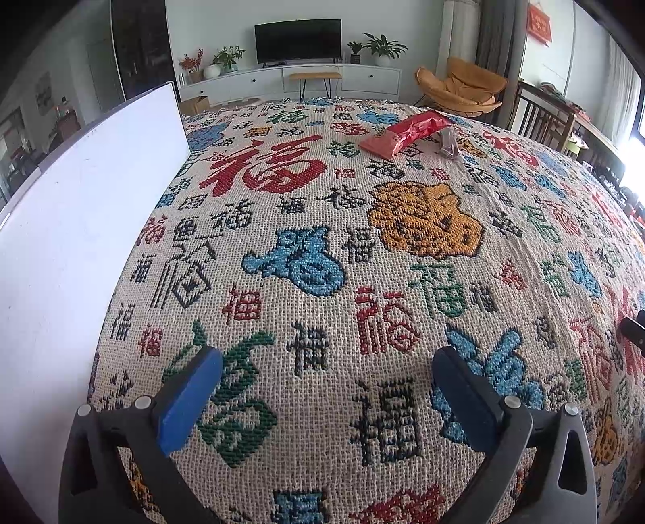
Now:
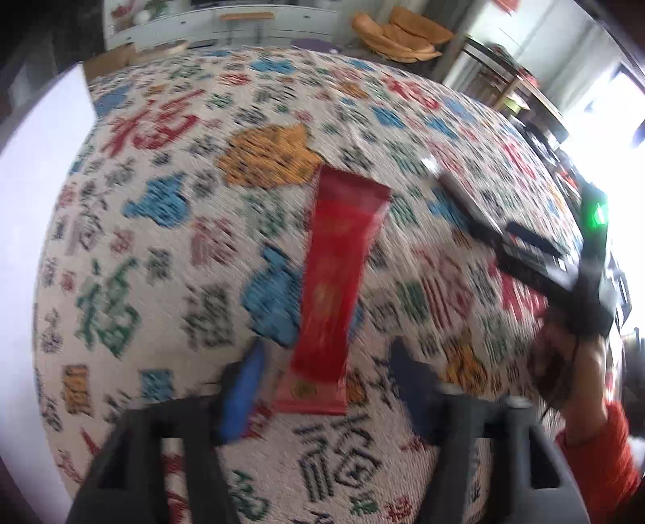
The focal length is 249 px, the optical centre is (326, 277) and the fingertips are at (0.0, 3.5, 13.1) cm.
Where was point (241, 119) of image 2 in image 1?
[376, 171]
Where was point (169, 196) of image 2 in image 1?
[312, 254]
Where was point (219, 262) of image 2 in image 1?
[397, 349]
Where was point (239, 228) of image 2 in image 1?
[415, 305]
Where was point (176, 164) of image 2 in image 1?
[314, 215]
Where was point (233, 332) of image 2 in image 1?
[423, 443]
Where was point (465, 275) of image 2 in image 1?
[605, 345]
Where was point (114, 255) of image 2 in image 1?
[230, 321]
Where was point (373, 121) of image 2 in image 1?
[499, 181]
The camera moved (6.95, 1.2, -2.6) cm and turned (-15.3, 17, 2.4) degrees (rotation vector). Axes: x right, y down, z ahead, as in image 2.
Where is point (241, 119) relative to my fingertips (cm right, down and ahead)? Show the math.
In image 1: (376, 171)
Lens distortion: too large to triangulate
Estimated depth ~ 20.5 cm
Right of the camera ~ -8.7 cm
Down from the camera ~ -16.1 cm
From the fingertips = (right, down, depth) - fingertips = (-8.7, -16.1, 20.5) - (0.0, 3.5, 13.1) = (-8.7, -19.6, 7.4) cm
Would closing now pinch that exact spot? no
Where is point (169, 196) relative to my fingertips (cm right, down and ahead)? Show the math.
In image 1: (312, 254)
Lens distortion: too large to triangulate
Estimated depth ~ 15.8 cm
Right of the camera ~ -12.2 cm
Down from the camera ~ -6.3 cm
From the fingertips = (right, down, depth) - fingertips = (-12.2, -6.3, 15.8) - (0.0, 3.5, 13.1) = (-12.2, -9.8, 2.7) cm
Would closing now pinch that exact spot? no
